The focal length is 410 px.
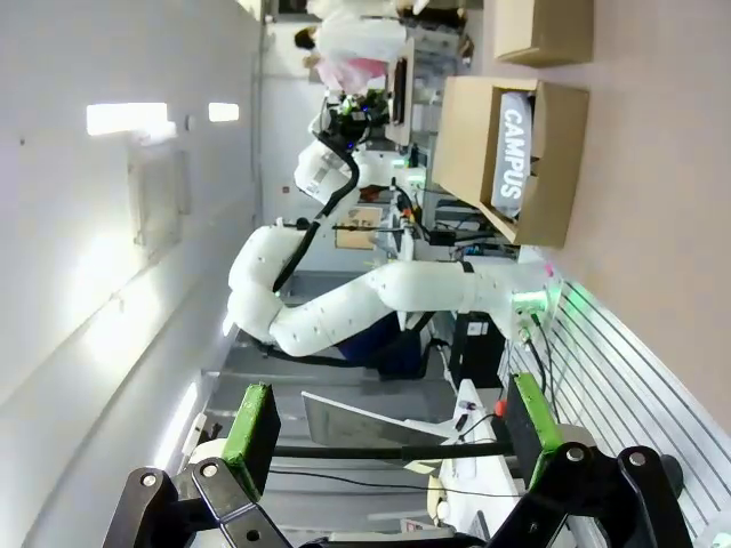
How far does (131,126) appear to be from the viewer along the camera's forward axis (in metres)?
2.321

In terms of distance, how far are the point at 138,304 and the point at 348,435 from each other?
2.131 meters

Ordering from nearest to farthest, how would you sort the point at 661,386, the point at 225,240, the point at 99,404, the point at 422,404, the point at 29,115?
the point at 661,386, the point at 29,115, the point at 99,404, the point at 422,404, the point at 225,240

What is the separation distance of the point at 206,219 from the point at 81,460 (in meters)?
2.474

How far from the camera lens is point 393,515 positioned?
2422 millimetres

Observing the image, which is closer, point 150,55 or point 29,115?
point 29,115

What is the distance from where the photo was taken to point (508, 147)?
2.026 feet

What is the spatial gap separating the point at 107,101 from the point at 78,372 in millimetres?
1584

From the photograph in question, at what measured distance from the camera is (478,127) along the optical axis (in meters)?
0.714

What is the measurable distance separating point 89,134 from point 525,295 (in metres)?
2.303

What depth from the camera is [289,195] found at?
5568 millimetres

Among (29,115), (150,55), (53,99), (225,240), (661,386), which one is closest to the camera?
(661,386)

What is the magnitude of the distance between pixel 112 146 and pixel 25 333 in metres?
1.270

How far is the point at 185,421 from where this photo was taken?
2901 millimetres

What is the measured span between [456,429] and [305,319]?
1.846 ft

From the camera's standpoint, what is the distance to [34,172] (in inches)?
57.65

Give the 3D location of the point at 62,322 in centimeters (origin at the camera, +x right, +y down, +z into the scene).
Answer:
(-152.4, 20.5, 170.5)

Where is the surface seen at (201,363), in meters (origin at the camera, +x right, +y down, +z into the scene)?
(-1.444, 0.723, 3.449)

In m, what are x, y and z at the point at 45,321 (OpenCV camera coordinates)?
(-1.525, 0.189, 1.569)

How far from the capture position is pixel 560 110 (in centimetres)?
49.3

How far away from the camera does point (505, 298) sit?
88.7cm

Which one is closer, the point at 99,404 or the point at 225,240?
the point at 99,404

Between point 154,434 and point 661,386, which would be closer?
point 661,386
